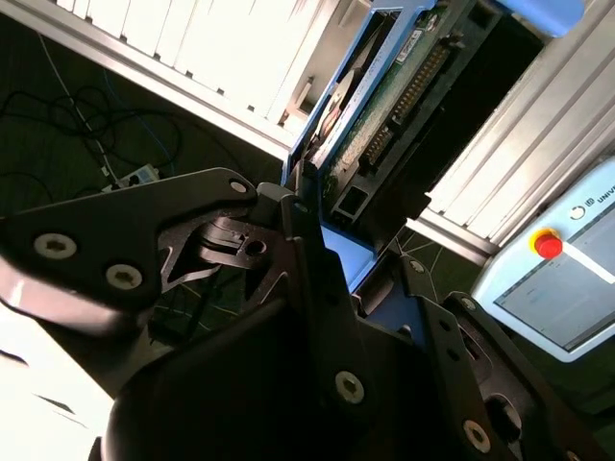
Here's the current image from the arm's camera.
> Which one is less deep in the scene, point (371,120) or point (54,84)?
It's point (371,120).
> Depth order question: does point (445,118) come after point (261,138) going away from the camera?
No.
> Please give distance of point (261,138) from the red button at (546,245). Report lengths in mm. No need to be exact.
Around 373 mm, point to point.
